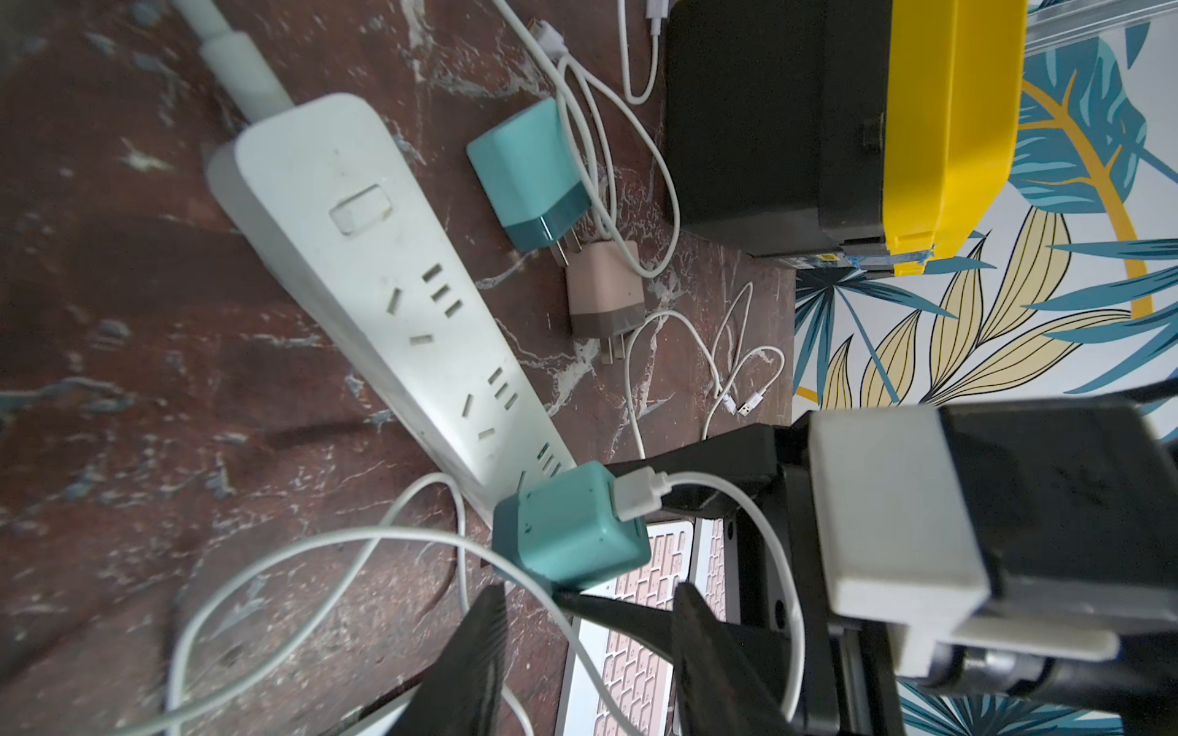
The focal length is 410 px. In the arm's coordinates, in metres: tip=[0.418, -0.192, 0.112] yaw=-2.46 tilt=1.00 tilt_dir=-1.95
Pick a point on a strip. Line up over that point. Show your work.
Strip: at (356, 256)
Going straight down, the gripper lands at: (417, 523)
Offset right in the image ≈ -0.019 m
Offset up in the image ≈ 0.078 m
Image right, in the arm's axes = (cos(yaw), sin(yaw)) = (cos(-2.46), sin(-2.46)) = (-0.777, -0.630)
Image up, in the arm's axes = (-sin(yaw), cos(yaw)) = (0.630, -0.777)
Move = offset right * image right + offset up * image up = -0.019 * (-0.777, -0.630) + 0.078 * (0.630, -0.777) = (0.064, -0.049) m
Goal = tip + move = (0.418, -0.192) + (0.064, -0.049) = (0.482, -0.241) m
Length of the move = sqrt(0.064^2 + (-0.049)^2) = 0.081 m
Lined up before moving (within 0.02 m)? 0.081 >= 0.02, so no
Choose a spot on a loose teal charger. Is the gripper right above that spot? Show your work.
Loose teal charger: at (528, 172)
Going straight down, the gripper lands at: (417, 523)
Offset right in the image ≈ 0.044 m
Offset up in the image ≈ 0.118 m
Image right, in the arm's axes = (cos(yaw), sin(yaw)) = (cos(-2.46), sin(-2.46)) = (-0.777, -0.630)
Image up, in the arm's axes = (-sin(yaw), cos(yaw)) = (0.630, -0.777)
Move = offset right * image right + offset up * image up = 0.044 * (-0.777, -0.630) + 0.118 * (0.630, -0.777) = (0.040, -0.119) m
Goal = tip + move = (0.418, -0.192) + (0.040, -0.119) = (0.458, -0.311) m
Length of the move = sqrt(0.040^2 + (-0.119)^2) = 0.126 m
Lined up (within 0.02 m)? 0.126 >= 0.02, so no
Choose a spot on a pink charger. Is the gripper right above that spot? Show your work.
Pink charger: at (605, 294)
Going straight down, the gripper lands at: (417, 523)
Offset right in the image ≈ 0.098 m
Offset up in the image ≈ 0.079 m
Image right, in the arm's axes = (cos(yaw), sin(yaw)) = (cos(-2.46), sin(-2.46)) = (-0.777, -0.630)
Image up, in the arm's axes = (-sin(yaw), cos(yaw)) = (0.630, -0.777)
Move = offset right * image right + offset up * image up = 0.098 * (-0.777, -0.630) + 0.079 * (0.630, -0.777) = (-0.026, -0.123) m
Goal = tip + move = (0.418, -0.192) + (-0.026, -0.123) = (0.392, -0.315) m
Length of the move = sqrt((-0.026)^2 + (-0.123)^2) = 0.126 m
Lined up (within 0.02 m)? 0.126 >= 0.02, so no
